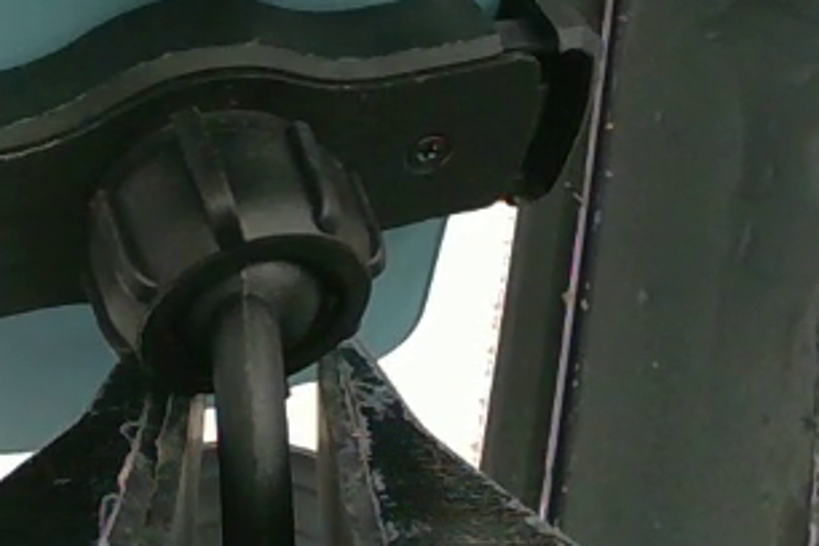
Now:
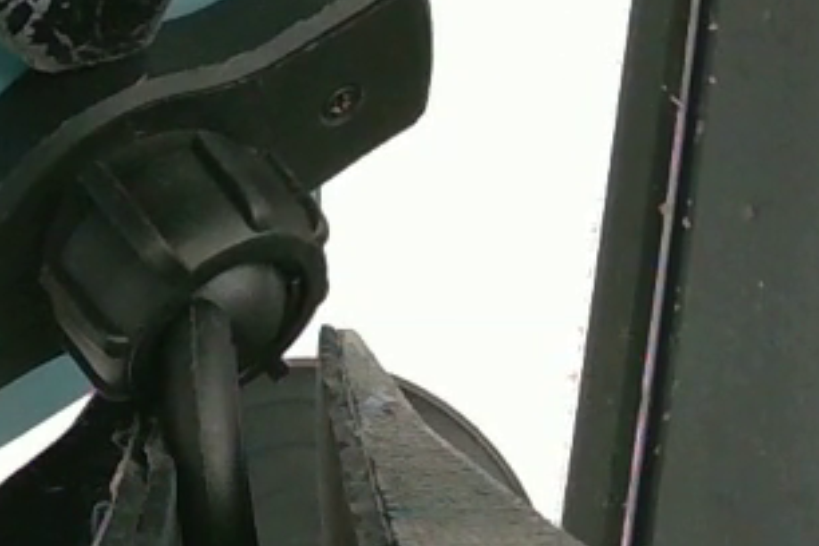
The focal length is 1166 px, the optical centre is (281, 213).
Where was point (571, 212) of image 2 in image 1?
[476, 293]
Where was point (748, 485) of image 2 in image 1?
out of view
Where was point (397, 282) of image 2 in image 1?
hidden
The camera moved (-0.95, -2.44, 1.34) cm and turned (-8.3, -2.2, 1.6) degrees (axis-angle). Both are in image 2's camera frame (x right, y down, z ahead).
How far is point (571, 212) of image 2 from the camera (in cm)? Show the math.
Same point in image 1: (476, 293)
Lens distortion: small
Corrected for the turn = (476, 293) rotated by (8.3, 2.2, -1.6) degrees = (522, 118)
Shift in y = 118 − 212 = -94 px
Pixels from centre = 118 − 213 = -95 px
Depth = (focal length × move down − pixels from centre × move ahead) / shift = (1166 × (-2.44) − (-95) × 1.34) / (-94) = (-2845.04 − (-127.3)) / (-94) = -2717.74 / (-94) = 28.9 cm
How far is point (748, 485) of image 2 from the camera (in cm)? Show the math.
Same point in image 1: out of view, so can't triangulate
Depth ≈ 27.3 cm
